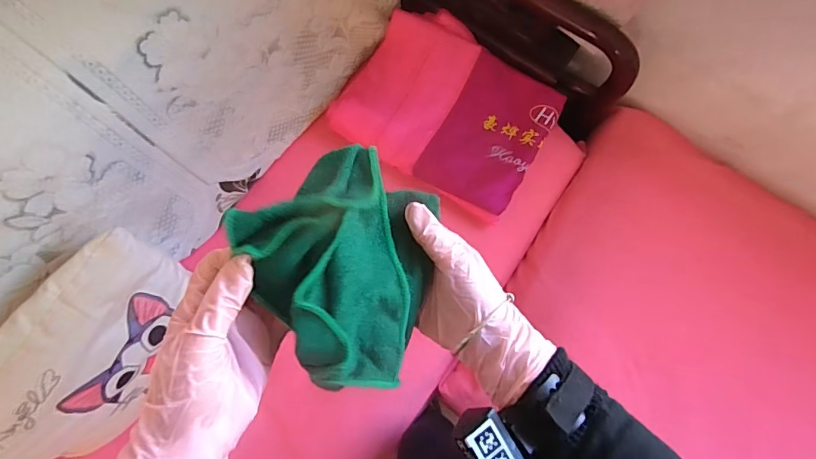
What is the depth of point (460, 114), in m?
0.889
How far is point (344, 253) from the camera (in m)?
0.310
